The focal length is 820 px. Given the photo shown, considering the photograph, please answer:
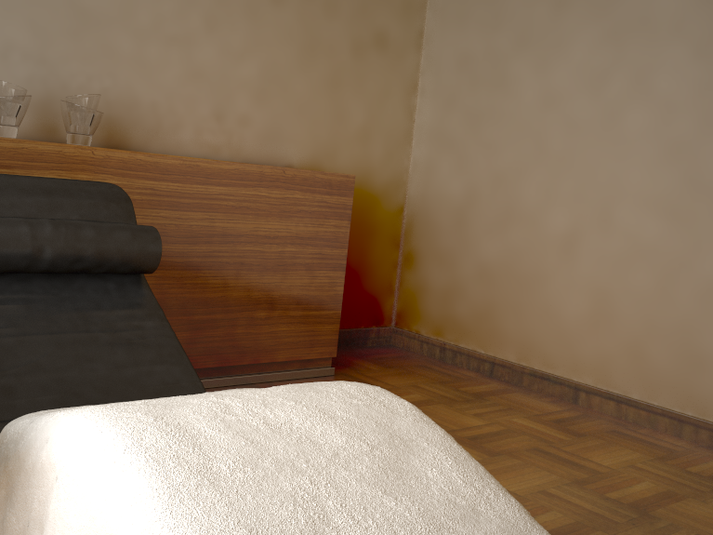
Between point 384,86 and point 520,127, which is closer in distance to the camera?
point 520,127

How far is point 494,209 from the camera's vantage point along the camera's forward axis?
404cm

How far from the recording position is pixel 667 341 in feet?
11.2

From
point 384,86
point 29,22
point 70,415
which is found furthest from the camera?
point 384,86

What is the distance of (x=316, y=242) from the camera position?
352 centimetres

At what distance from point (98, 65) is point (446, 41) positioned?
1.90 metres

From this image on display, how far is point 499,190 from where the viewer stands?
402cm

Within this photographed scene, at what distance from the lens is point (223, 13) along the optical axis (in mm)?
3529

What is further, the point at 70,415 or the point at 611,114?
the point at 611,114

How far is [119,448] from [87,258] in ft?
3.30

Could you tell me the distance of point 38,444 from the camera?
50.0 inches

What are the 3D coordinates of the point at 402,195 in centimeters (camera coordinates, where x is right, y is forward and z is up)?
(25, 445, 39)

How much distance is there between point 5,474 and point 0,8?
7.05ft

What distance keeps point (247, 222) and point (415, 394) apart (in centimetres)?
103

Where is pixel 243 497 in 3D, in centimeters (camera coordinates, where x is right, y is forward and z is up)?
(-15, 110, -30)

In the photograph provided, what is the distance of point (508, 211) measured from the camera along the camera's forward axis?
398 centimetres

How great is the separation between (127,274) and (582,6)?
99.3 inches

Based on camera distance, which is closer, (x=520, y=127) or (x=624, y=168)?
(x=624, y=168)

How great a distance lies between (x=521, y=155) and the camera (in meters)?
3.93

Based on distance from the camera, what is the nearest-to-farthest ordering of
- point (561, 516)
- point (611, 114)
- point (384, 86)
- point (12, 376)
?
point (12, 376) → point (561, 516) → point (611, 114) → point (384, 86)

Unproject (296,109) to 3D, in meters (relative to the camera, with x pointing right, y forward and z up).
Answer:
(-0.29, 3.88, 0.76)

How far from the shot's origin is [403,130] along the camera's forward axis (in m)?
4.38

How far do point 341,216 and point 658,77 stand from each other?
1.45m
